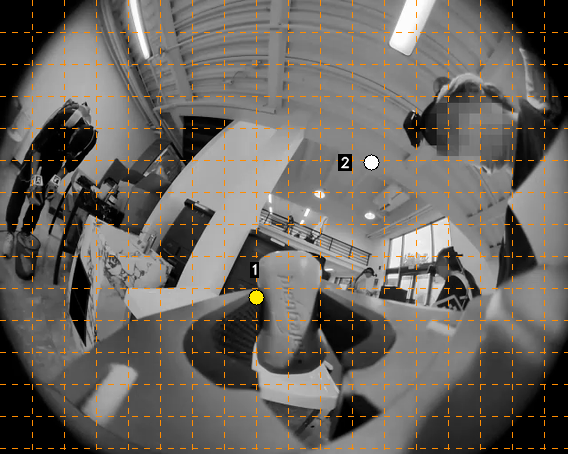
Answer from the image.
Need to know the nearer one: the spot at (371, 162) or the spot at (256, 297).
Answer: The spot at (256, 297).
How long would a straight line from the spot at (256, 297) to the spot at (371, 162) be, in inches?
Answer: 75.9in.
